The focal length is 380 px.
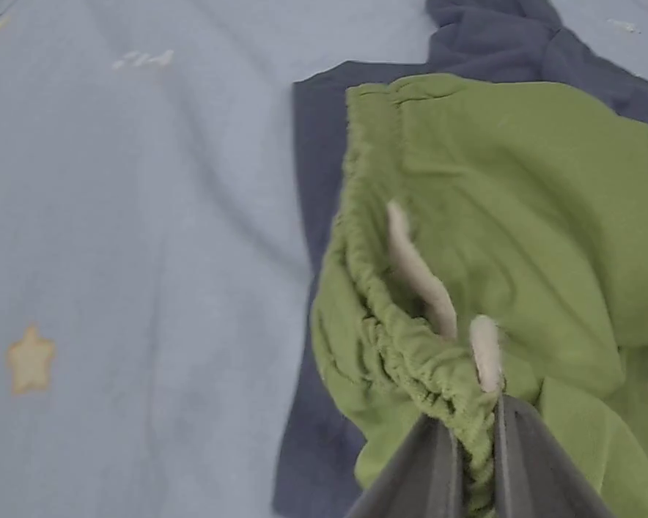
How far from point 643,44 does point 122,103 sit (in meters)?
0.548

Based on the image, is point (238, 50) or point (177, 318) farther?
point (238, 50)

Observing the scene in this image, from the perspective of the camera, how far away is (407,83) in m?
0.207

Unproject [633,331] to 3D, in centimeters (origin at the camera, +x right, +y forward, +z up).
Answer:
(13.5, 13.2, -3.8)

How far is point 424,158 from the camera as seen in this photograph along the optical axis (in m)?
0.178

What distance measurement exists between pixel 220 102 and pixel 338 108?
0.089 m

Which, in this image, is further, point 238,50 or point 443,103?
point 238,50

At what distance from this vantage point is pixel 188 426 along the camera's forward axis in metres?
0.178

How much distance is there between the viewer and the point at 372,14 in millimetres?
319

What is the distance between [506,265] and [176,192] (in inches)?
7.66

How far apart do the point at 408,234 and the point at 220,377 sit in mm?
113

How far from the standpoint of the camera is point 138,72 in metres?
0.297

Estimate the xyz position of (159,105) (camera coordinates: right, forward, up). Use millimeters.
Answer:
(-127, 274, 106)

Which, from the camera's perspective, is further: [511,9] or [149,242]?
[511,9]

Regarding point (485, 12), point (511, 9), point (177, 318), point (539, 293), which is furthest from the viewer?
point (511, 9)

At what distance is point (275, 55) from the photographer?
29.3 cm

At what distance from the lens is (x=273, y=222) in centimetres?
22.3

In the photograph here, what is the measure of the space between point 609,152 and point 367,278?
0.434 feet

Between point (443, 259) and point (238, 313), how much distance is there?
0.351 feet

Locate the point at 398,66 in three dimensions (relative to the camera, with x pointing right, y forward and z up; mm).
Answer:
(50, 270, 149)

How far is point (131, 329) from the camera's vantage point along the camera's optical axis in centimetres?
20.2

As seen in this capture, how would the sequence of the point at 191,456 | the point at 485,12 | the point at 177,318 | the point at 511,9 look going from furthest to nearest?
the point at 511,9 → the point at 485,12 → the point at 177,318 → the point at 191,456

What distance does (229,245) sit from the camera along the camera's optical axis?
0.717 ft
